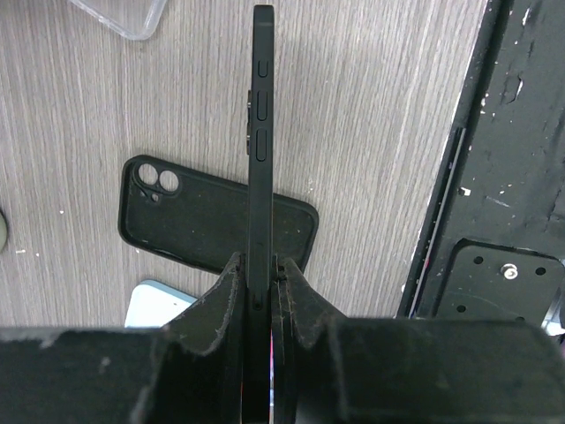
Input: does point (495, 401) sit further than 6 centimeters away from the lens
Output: No.
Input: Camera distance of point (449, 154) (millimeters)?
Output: 251 millimeters.
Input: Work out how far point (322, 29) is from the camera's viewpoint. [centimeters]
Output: 23.6 centimeters.
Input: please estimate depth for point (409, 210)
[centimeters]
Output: 26.8 centimeters.
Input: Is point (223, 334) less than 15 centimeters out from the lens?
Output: Yes.
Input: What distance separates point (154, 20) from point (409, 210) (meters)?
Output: 0.215 meters.
